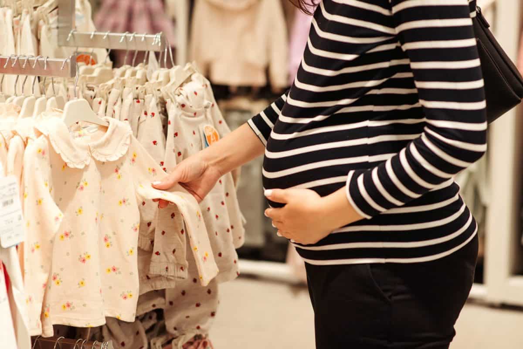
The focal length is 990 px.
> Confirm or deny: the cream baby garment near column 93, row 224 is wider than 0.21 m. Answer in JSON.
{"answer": true}
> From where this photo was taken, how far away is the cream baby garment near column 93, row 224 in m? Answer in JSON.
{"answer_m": 1.64}
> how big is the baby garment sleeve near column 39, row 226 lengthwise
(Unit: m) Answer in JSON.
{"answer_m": 0.31}
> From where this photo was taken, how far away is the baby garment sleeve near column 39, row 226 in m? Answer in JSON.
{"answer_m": 1.54}
